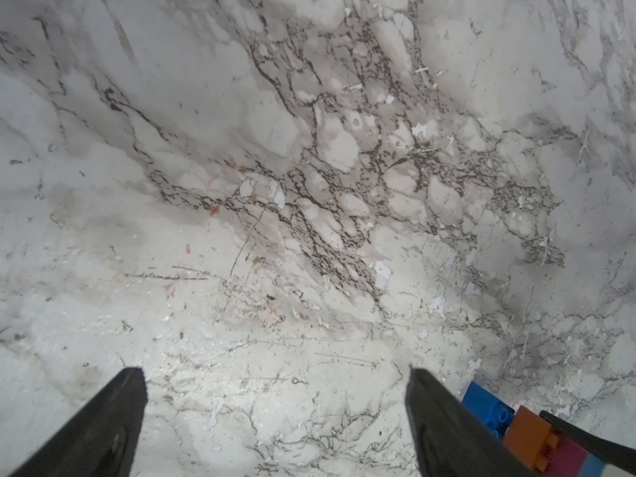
<question>Am I, at my fingertips, closer than 40 centimetres to the bricks at <530, 441>?</question>
<answer>Yes.</answer>
